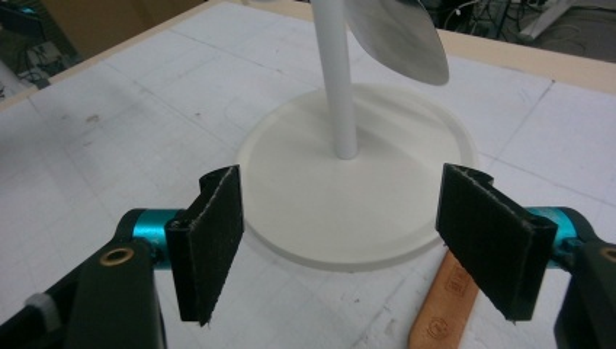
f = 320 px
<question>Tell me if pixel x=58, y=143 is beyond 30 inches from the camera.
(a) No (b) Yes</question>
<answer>a</answer>
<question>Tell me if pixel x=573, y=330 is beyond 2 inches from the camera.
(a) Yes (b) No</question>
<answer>a</answer>
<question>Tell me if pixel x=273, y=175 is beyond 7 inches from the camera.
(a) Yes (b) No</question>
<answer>a</answer>
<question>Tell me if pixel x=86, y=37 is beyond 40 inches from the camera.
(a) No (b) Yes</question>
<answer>b</answer>
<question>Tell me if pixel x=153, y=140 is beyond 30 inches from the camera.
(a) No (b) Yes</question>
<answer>a</answer>
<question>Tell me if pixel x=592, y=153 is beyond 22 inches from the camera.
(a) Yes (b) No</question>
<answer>b</answer>
